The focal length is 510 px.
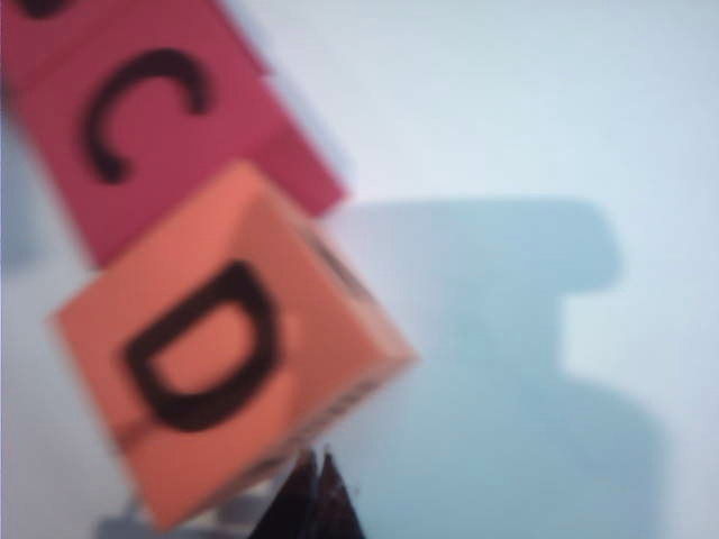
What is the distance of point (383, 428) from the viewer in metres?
0.135

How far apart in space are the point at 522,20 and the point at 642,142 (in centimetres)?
4.8

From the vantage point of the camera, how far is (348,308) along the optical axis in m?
0.091

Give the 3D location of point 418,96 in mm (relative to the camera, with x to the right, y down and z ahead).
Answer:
(15, -50, 150)

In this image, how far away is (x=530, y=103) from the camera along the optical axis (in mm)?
142

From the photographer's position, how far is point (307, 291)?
0.093m

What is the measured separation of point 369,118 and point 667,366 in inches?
4.05

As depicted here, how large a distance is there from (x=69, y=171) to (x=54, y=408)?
0.270 ft

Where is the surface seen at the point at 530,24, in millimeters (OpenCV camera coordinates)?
(47, -69, 146)

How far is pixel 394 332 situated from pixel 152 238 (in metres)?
0.061

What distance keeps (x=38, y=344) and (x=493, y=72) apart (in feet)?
0.528

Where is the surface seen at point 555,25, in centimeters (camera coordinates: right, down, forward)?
(5.3, -6.8, 14.4)

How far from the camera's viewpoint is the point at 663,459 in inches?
4.75

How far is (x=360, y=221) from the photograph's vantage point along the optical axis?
147 mm

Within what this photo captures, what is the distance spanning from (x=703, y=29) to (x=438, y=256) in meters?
0.092

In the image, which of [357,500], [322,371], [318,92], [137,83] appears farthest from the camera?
[318,92]

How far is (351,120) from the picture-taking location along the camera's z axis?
153 mm

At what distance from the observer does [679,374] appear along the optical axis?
4.84 inches

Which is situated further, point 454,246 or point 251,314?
point 454,246

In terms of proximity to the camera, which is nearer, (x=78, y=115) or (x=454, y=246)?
(x=78, y=115)

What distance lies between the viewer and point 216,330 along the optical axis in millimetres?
95

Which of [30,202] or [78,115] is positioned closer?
[78,115]

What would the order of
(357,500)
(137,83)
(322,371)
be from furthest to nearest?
(357,500)
(137,83)
(322,371)
